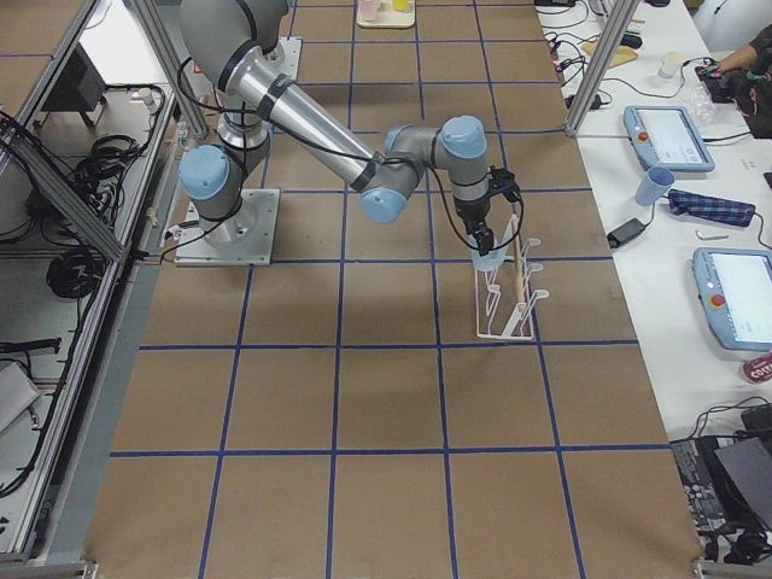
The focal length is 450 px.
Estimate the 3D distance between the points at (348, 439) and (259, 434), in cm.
19.2
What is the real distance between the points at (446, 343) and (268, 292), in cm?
46.6
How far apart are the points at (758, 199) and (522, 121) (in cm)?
74.9
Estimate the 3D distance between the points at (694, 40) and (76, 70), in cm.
273.8
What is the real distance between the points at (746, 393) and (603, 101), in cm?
105.1
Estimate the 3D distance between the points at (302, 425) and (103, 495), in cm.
41.7
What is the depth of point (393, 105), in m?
1.483
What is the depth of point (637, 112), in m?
1.519
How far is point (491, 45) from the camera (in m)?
1.637
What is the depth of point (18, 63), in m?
1.556
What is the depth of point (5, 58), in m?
1.564
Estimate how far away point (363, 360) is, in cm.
104.5
